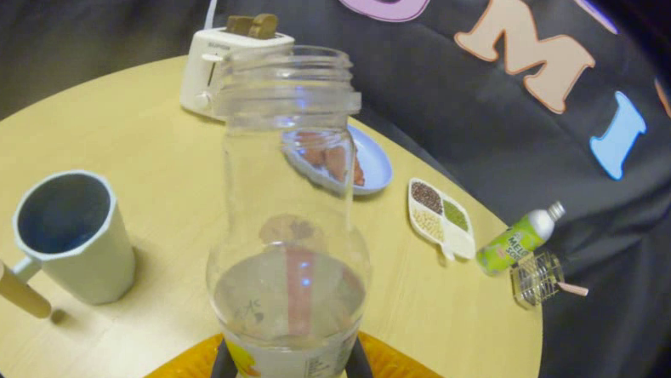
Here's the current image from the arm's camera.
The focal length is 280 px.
Input: Is pixel [486, 226] more distant from the camera than 100 centimetres?
Output: no
Input: Let me know the depth of pixel [231, 324].
Output: 8.1 centimetres
Input: Is pixel [233, 75] farther from the camera than pixel [222, 354], or is it the other way around?
Output: pixel [222, 354]
